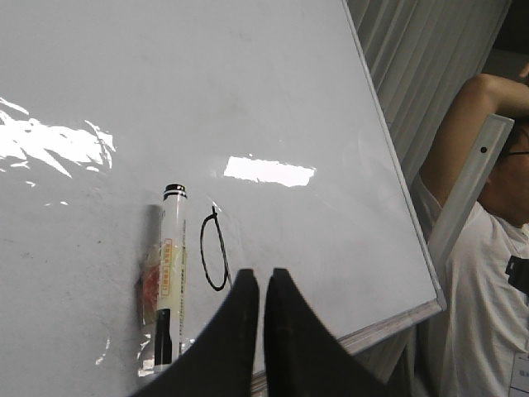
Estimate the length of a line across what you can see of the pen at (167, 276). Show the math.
Real span ≈ 1.5 cm
Edges: (159, 276), (184, 278)
Apparent span = √((184 - 159)² + (278 - 276)²) = 25 px
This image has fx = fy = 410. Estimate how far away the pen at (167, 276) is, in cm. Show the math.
Distance = focal length · real span / apparent span = 410 · 1.5 / 25 = 24.6 cm
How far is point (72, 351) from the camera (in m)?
0.200
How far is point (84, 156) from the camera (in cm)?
23.9
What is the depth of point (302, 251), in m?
0.379
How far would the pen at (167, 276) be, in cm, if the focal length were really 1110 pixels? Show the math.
Distance = focal length · real span / apparent span = 1110 · 1.5 / 25 = 66.6 cm
